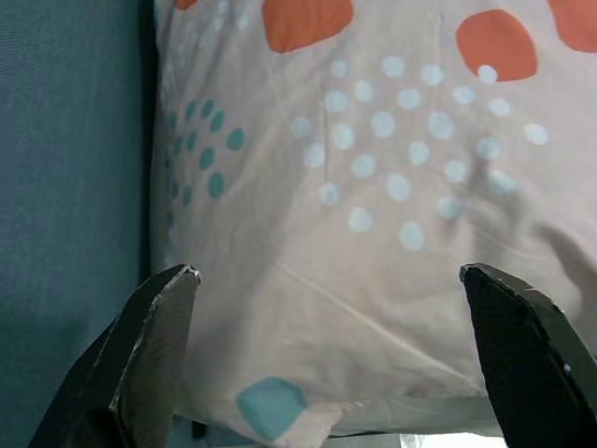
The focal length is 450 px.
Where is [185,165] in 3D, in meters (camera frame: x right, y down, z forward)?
(-0.074, -0.038, 0.296)

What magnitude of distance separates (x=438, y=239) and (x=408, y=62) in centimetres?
10.5

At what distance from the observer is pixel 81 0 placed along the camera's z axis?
0.935 ft

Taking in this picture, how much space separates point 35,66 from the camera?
0.738ft

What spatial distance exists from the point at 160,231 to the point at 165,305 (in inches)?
9.78

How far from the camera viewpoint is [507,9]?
10.40 inches

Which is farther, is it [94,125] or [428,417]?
[428,417]

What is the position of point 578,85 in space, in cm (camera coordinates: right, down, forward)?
(15.7, -7.7, 25.0)

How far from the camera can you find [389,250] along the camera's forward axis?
0.23 m

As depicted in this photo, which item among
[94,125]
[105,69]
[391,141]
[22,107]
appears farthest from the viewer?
[105,69]

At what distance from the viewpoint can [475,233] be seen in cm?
22.4

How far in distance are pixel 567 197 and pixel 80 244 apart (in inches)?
10.33

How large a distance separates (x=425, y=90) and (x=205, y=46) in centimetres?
15.5

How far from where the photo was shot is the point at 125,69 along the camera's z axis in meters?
0.36

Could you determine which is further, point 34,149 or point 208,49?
point 208,49

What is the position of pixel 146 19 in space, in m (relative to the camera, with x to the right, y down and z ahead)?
(-0.143, -0.193, 0.425)

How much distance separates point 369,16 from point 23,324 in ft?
0.81

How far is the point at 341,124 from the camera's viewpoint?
9.93 inches

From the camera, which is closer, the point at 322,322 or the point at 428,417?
the point at 322,322

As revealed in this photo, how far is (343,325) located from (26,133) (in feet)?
0.59

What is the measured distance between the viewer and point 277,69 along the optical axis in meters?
0.28

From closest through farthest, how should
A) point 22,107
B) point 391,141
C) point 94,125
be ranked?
point 22,107
point 391,141
point 94,125

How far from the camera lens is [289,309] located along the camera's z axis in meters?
0.23
